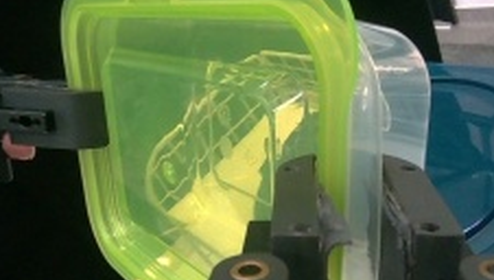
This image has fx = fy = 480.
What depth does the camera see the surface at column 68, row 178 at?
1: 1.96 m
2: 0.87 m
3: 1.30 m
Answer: 3
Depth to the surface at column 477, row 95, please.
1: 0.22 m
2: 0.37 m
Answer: 1
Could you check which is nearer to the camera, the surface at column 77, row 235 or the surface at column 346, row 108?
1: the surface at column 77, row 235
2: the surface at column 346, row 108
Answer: 2
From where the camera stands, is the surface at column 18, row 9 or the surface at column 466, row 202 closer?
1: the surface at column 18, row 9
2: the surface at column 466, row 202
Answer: 2
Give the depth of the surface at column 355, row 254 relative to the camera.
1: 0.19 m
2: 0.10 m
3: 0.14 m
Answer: 2
